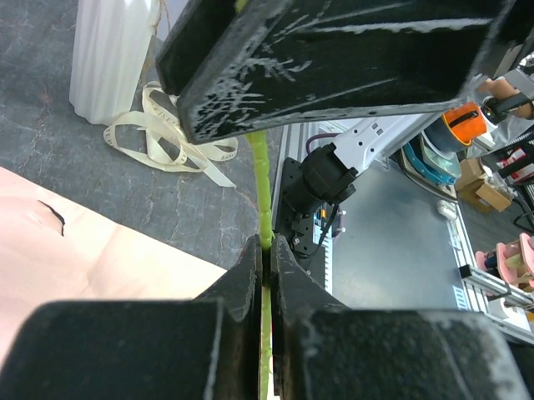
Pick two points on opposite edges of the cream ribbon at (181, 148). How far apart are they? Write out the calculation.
Physical size ≈ 19.4 cm
Edge pixels: (131, 112), (234, 186)
Size in pixels = √((234 - 131)² + (186 - 112)²) = 127 px
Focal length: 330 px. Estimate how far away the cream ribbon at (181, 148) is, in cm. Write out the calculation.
Depth = focal length · physical size / size in pixels = 330 · 19.4 / 127 = 50.4 cm
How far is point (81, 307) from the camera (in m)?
0.033
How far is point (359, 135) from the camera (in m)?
0.444
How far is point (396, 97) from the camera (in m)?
0.093
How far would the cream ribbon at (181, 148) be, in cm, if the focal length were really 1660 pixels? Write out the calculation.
Depth = focal length · physical size / size in pixels = 1660 · 19.4 / 127 = 253.6 cm
